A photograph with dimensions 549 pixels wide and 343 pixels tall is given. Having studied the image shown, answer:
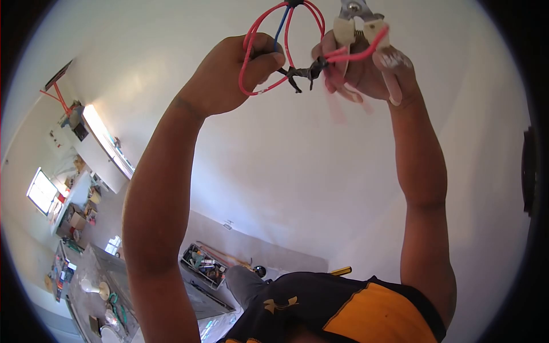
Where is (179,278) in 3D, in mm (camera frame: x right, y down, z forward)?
(-119, 146, 184)

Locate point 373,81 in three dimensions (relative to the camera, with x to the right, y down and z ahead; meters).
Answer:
(0.133, -0.113, 0.170)

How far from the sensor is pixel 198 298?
1316mm

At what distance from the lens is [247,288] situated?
0.55 m

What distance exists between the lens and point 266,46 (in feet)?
0.53

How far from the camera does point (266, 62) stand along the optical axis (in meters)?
0.16

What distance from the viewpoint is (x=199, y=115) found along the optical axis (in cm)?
16.0

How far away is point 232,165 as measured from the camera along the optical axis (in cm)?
124.3

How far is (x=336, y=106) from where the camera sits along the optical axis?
2.000 ft

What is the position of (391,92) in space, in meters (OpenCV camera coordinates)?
(0.136, -0.087, 0.143)

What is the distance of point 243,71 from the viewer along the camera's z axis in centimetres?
13.9

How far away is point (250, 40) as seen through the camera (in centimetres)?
12.9
